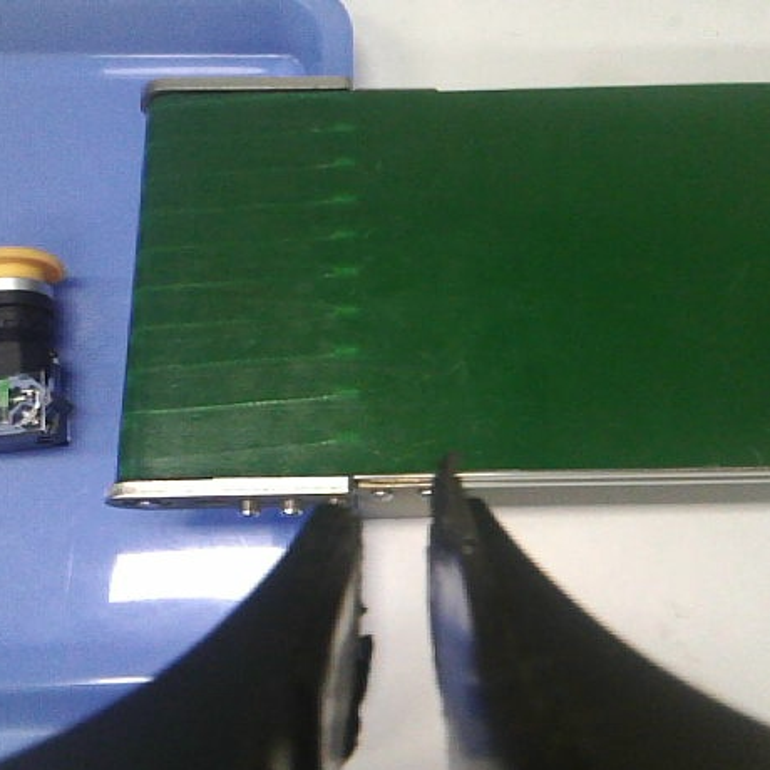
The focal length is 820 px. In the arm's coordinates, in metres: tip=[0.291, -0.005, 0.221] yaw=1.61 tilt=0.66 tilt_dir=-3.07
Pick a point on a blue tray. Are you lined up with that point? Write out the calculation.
Blue tray: at (20, 603)
Where the gripper would land, going straight down: (389, 619)
Offset right in the picture ≈ -0.139 m
Offset up in the picture ≈ 0.003 m
Picture right, in the arm's axes = (cos(yaw), sin(yaw)) = (cos(1.61), sin(1.61)) = (-0.039, 0.999)
Picture up, in the arm's axes = (-sin(yaw), cos(yaw)) = (-0.999, -0.039)
Move = offset right × picture right + offset up × picture up = -0.139 × (-0.039, 0.999) + 0.003 × (-0.999, -0.039) = (0.002, -0.139) m
New position = tip + move = (0.291, -0.005) + (0.002, -0.139) = (0.293, -0.144) m
Distance to move = √(0.002² + (-0.139)²) = 0.139 m
Lined up (within 0.02 m)? 0.139 ≥ 0.02, so no
